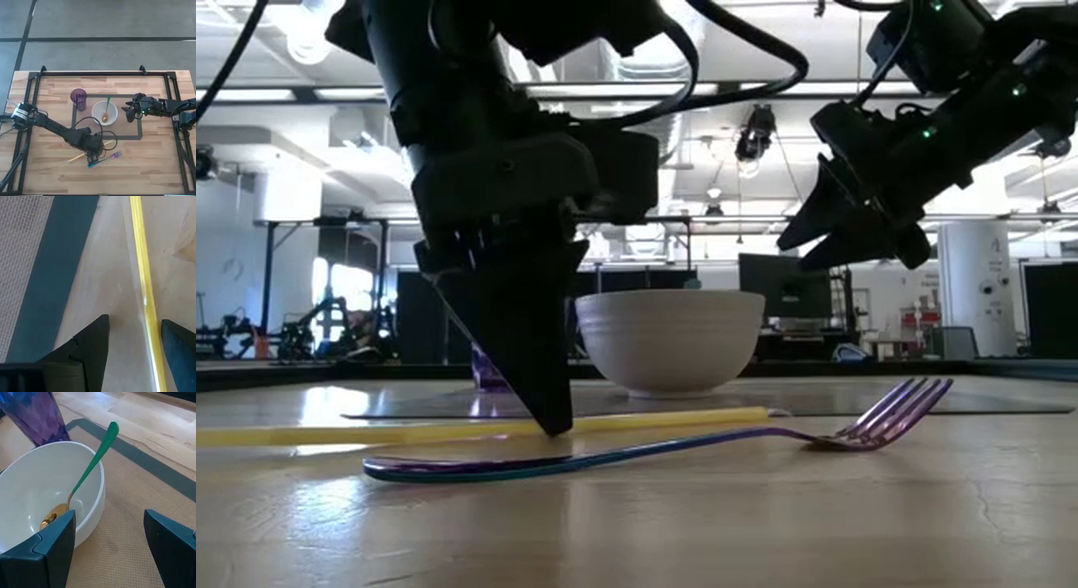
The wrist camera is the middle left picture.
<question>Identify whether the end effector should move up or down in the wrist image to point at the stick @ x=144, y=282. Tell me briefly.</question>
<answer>Up, in its own frame.</answer>
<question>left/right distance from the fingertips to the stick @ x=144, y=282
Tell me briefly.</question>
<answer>Maybe 0.5 cm to the right.</answer>
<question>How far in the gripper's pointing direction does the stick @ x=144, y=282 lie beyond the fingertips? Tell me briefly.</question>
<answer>About 0.6 cm along the axis.</answer>
